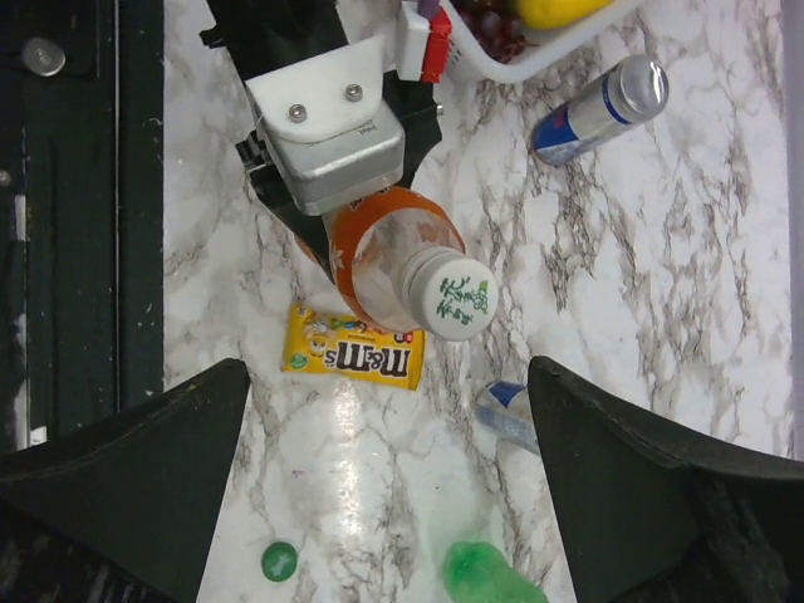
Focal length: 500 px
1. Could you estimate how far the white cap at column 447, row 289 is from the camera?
0.177 metres
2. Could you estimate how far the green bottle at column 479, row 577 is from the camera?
0.420 metres
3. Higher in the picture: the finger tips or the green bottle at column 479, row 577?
the finger tips
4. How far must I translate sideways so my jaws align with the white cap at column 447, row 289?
0.022 metres to the right
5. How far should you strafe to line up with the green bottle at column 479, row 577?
0.070 metres to the right
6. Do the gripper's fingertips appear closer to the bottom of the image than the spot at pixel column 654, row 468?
no
